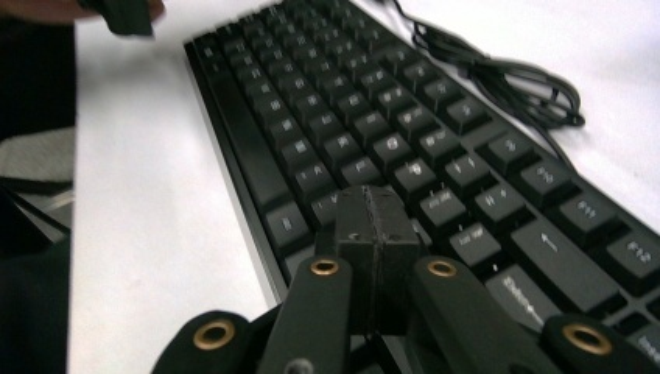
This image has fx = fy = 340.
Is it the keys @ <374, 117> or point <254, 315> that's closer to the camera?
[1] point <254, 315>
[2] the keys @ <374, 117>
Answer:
[1] point <254, 315>
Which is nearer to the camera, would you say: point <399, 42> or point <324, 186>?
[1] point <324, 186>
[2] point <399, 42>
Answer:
[1] point <324, 186>
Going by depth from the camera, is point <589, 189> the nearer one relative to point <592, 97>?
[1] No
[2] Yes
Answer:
[2] Yes
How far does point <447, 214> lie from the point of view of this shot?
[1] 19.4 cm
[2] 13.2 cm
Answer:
[2] 13.2 cm
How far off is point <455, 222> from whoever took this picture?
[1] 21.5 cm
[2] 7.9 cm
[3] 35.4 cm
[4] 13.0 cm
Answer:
[4] 13.0 cm
